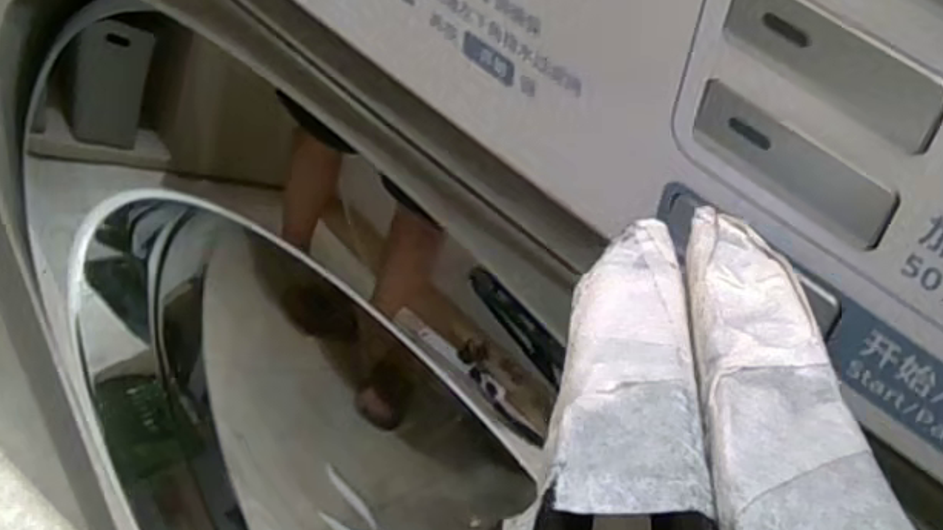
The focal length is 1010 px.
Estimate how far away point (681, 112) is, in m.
0.137
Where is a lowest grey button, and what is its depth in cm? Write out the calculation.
Pixel: (885, 91)
Edge pixels: (731, 4), (938, 122)
Span in the image = √((938 - 731)² + (122 - 4)²) = 238 px
True span ≈ 2.9 cm
Distance = focal length × true span / span in the image = 1010 × 2.9 / 238 = 12.3 cm
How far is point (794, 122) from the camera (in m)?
0.127
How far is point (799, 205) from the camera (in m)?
0.134
